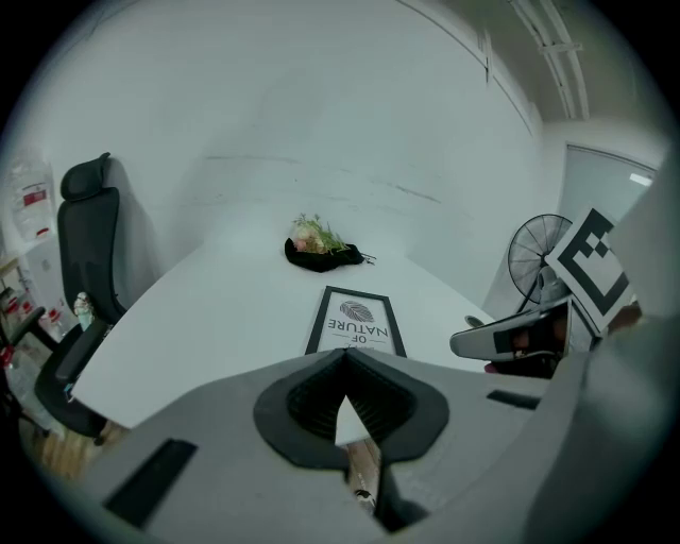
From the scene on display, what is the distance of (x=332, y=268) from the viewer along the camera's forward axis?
1.622 feet

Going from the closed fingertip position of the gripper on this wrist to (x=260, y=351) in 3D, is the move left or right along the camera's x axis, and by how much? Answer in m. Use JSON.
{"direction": "left", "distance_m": 0.126}

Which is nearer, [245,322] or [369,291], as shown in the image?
[245,322]

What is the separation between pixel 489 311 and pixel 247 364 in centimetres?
254.8

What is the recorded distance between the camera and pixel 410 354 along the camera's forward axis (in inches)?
9.68

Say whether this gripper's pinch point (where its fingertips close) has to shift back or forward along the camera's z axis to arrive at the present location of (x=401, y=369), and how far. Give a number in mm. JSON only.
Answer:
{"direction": "back", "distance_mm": 35}

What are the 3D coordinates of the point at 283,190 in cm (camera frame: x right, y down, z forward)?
(-20.6, -28.2, 51.8)

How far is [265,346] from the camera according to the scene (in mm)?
216

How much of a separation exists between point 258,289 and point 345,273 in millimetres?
255

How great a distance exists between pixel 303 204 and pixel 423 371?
60.1cm

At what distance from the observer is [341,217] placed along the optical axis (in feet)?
2.047

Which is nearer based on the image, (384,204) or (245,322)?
(245,322)

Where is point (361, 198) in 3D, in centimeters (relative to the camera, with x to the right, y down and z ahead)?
(8.3, -29.1, 61.2)

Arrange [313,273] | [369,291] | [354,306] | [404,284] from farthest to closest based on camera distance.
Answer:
1. [404,284]
2. [313,273]
3. [369,291]
4. [354,306]

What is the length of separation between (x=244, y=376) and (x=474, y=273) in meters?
1.554

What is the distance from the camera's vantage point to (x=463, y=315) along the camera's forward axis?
383 millimetres

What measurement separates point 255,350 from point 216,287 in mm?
206

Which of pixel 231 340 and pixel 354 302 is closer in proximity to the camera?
pixel 231 340

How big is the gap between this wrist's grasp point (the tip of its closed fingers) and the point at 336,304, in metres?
0.220

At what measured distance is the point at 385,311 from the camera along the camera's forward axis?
1.099 feet

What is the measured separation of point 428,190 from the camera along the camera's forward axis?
0.677m

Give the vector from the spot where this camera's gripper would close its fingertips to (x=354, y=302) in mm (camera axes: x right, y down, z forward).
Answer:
(21, 18, 240)

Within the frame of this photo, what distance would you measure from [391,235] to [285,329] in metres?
0.635

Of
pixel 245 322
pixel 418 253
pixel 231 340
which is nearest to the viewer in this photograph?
pixel 231 340

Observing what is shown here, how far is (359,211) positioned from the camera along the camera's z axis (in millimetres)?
635

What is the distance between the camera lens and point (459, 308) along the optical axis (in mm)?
411

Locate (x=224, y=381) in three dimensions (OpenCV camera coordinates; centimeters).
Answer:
(-5.4, 5.2, 5.6)
